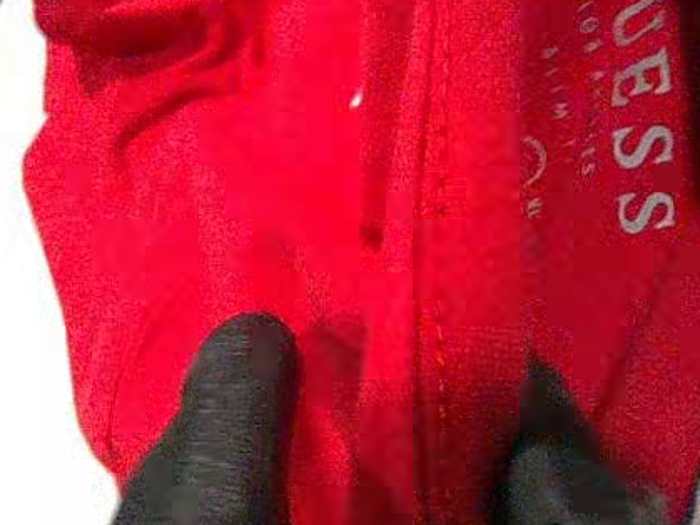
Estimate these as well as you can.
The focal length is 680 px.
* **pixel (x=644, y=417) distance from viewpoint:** 10.6 centimeters
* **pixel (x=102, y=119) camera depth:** 23.6 centimeters
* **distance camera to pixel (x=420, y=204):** 6.7 centimeters
